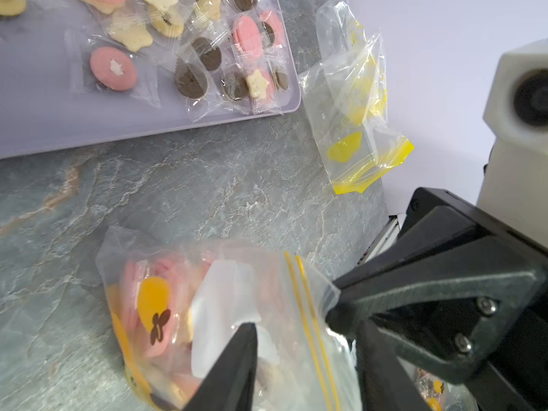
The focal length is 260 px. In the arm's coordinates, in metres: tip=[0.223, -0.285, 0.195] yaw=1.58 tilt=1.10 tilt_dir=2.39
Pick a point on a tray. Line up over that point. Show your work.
Tray: at (13, 117)
Going straight down, the gripper lands at: (118, 295)
Error right in the picture ≈ -0.075 m
Error up in the picture ≈ 0.108 m
Picture right, in the arm's axes = (cos(yaw), sin(yaw)) = (cos(1.58), sin(1.58)) = (-0.009, 1.000)
Picture up, in the arm's axes = (-sin(yaw), cos(yaw)) = (-1.000, -0.009)
Move = error right * picture right + error up * picture up = -0.075 * (-0.009, 1.000) + 0.108 * (-1.000, -0.009) = (-0.107, -0.076) m
Goal = tip + move = (0.223, -0.285) + (-0.107, -0.076) = (0.116, -0.361) m
Length of the move = sqrt((-0.107)^2 + (-0.076)^2) = 0.131 m
Lined up already (within 0.02 m)? 0.131 >= 0.02, so no
